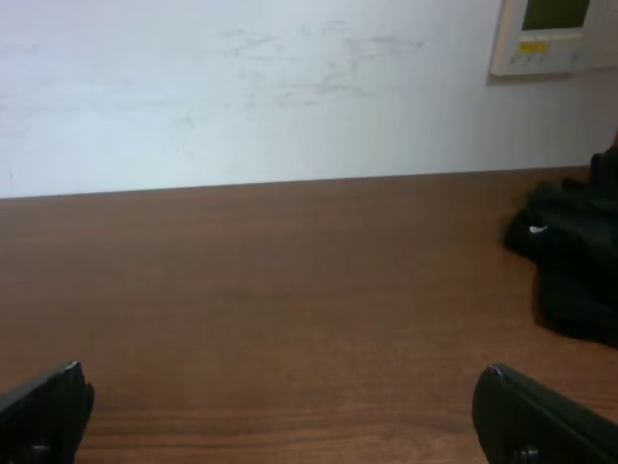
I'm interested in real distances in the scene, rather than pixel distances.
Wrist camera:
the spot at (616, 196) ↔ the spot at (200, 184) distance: 520 millimeters
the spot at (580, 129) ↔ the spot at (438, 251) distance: 370 millimeters
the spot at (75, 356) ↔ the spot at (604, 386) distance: 398 millimeters
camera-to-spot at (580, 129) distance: 649 millimeters
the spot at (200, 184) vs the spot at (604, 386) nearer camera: the spot at (604, 386)
